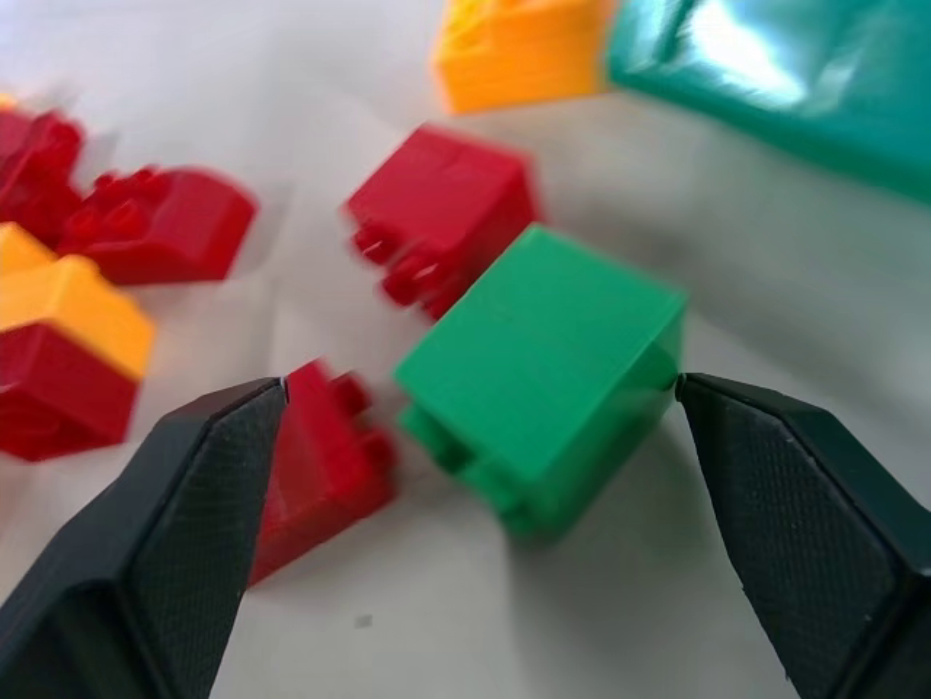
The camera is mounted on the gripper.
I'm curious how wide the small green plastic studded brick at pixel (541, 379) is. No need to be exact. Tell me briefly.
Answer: I'd put it at 0.04 metres.
